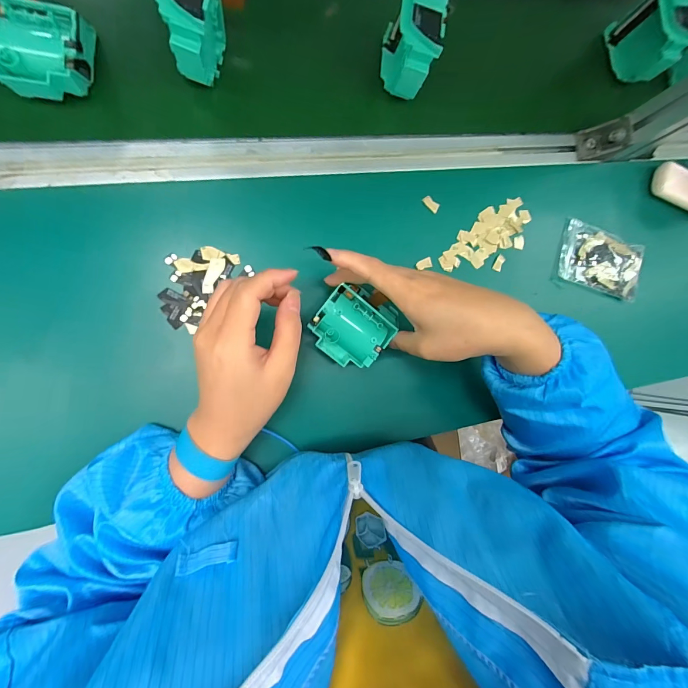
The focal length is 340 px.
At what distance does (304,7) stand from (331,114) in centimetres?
10.2

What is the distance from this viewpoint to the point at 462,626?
0.177 meters

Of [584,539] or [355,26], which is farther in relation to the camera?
[355,26]

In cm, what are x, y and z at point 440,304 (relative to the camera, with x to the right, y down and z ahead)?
(7.7, -3.1, 27.4)

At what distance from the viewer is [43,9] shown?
0.909 feet

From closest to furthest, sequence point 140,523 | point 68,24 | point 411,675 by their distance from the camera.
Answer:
point 411,675 → point 140,523 → point 68,24

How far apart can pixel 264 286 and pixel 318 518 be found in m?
0.167

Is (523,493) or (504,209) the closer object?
(523,493)

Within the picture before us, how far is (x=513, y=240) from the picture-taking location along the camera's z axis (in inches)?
16.13

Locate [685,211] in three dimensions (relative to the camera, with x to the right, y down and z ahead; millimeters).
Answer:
(454, -177, 455)

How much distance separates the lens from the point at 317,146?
14.19 inches

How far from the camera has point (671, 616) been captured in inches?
6.97

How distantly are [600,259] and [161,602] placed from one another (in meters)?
0.542

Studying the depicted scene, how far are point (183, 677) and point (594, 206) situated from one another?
0.611m

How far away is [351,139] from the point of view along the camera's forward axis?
375 millimetres

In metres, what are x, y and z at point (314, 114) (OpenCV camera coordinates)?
(-0.033, -0.258, 0.385)

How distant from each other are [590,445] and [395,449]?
0.585ft

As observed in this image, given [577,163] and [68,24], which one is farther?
[577,163]

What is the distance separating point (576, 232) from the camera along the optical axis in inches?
16.49

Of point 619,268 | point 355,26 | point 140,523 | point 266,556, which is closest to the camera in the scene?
point 266,556

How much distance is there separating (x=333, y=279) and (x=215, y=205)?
0.366 m

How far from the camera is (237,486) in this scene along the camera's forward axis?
305 mm

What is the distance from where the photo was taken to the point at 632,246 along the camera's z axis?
0.435 meters
